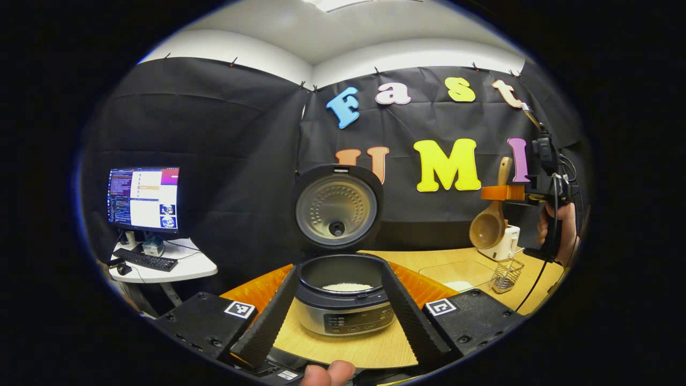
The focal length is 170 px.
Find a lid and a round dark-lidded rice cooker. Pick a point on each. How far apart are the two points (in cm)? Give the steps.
Lid: at (339, 191), depth: about 36.7 cm
Round dark-lidded rice cooker: at (341, 306), depth: about 18.0 cm
Gap in the image plane: about 17.5 cm
Depth gap = 36.7 - 18.0 = 18.7 cm
Straight-line distance = sqrt(gap in the image plane^2 + depth gap^2) = sqrt(17.5^2 + 18.7^2) = 25.6 cm
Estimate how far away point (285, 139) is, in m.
1.014
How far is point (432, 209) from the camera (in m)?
0.717
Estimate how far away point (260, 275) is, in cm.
84.3
